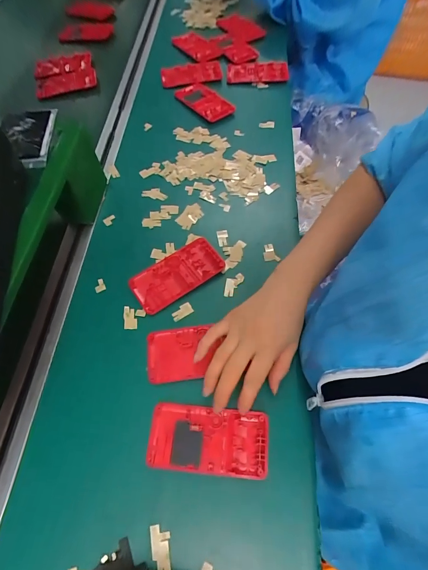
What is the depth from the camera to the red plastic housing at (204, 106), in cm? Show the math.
Opposite edges: (183, 87), (225, 117)
True span parallel to the image plane ≈ 10.1 cm
Apparent span = sqrt((225 - 183)^2 + (117 - 87)^2) = 52 px
Focal length ≈ 320 px
Distance from the camera = focal length * true span / apparent span = 320 * 10.1 / 52 = 62.2 cm
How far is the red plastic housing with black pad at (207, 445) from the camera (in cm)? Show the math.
Opposite edges: (149, 435), (268, 448)
True span parallel to the image plane ≈ 12.5 cm
Apparent span = sqrt((268 - 149)^2 + (448 - 435)^2) = 120 px
Distance from the camera = focal length * true span / apparent span = 320 * 12.5 / 120 = 33.3 cm
